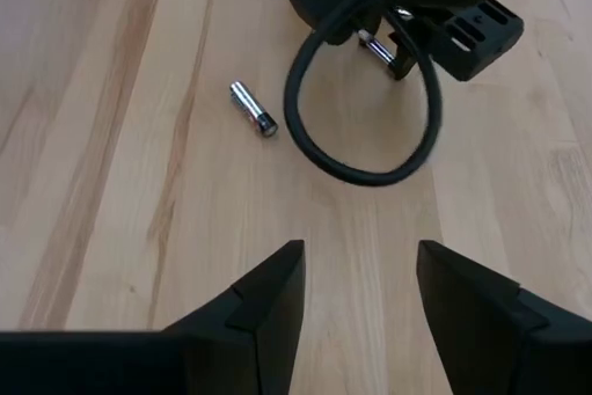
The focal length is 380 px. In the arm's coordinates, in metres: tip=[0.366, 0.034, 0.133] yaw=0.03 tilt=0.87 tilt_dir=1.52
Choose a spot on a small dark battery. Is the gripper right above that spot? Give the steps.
Small dark battery: pixel (242, 97)
Going straight down, the gripper lands at: (322, 329)
Gap right in the picture ≈ -0.065 m
Gap up in the picture ≈ 0.164 m
Picture right, in the arm's axes = (cos(yaw), sin(yaw)) = (cos(0.03), sin(0.03)) = (1.000, 0.030)
Picture up, in the arm's axes = (-sin(yaw), cos(yaw)) = (-0.030, 1.000)
Move = gap right × picture right + gap up × picture up = -0.065 × (1.000, 0.030) + 0.164 × (-0.030, 1.000) = (-0.070, 0.162) m
Goal = tip + move = (0.366, 0.034) + (-0.070, 0.162) = (0.296, 0.196) m
Length of the move = √((-0.070)² + 0.162²) = 0.176 m
Lined up (within 0.02 m)? 0.176 ≥ 0.02, so no
